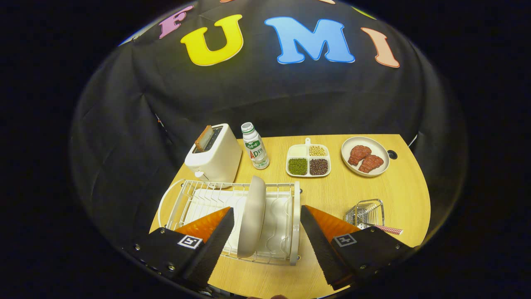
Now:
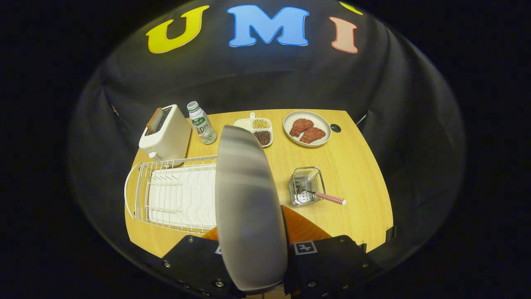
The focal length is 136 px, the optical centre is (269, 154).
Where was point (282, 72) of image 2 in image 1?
[335, 94]
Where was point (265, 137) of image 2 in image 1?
[323, 166]
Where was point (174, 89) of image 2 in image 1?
[223, 106]
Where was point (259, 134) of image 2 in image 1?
[316, 162]
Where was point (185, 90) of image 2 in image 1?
[236, 109]
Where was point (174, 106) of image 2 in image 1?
[225, 125]
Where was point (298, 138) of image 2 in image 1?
[356, 167]
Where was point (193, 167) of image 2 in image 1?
[243, 193]
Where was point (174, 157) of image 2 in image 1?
[222, 179]
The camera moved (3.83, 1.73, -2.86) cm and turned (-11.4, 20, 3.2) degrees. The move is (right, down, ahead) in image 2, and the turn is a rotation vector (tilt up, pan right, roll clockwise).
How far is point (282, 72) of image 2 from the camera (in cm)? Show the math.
Same point in image 1: (335, 94)
Lens distortion: too large to triangulate
Depth ≈ 52.7 cm
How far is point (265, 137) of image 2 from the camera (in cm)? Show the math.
Same point in image 1: (323, 166)
Lens distortion: small
Without the rotation = (323, 166) rotated by (11.4, -20, -3.2) degrees = (273, 137)
Parallax in x = 273 - 265 = 8 px, too small to triangulate
Depth ≈ 50.5 cm
